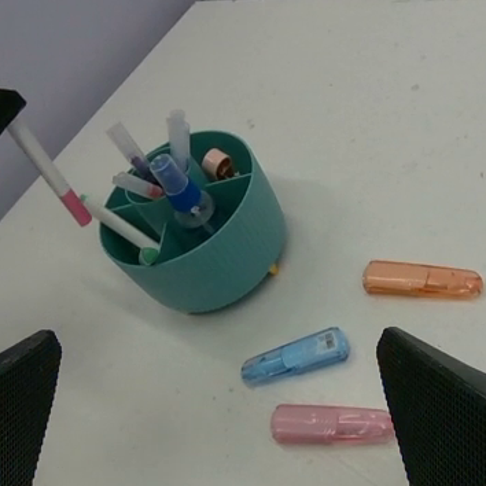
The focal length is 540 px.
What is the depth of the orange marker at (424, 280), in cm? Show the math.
Actual span ≈ 8.4 cm
Edges: (363, 276), (482, 284)
Span in the image = √((482 − 363)² + (284 − 276)²) = 119 px
Depth = focal length × actual span ÷ span in the image = 540 × 8.4 ÷ 119 = 38.1 cm
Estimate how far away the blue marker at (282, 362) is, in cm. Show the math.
Actual span ≈ 8.5 cm
Edges: (241, 376), (347, 341)
Span in the image = √((347 − 241)² + (376 − 341)²) = 112 px
Depth = focal length × actual span ÷ span in the image = 540 × 8.5 ÷ 112 = 41.0 cm
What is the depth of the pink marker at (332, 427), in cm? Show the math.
Actual span ≈ 2.3 cm
Edges: (332, 407), (332, 442)
Span in the image = 442 − 407 = 35 px
Depth = focal length × actual span ÷ span in the image = 540 × 2.3 ÷ 35 = 35.5 cm
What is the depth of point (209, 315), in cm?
48.5
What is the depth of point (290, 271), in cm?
47.4
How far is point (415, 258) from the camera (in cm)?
42.5
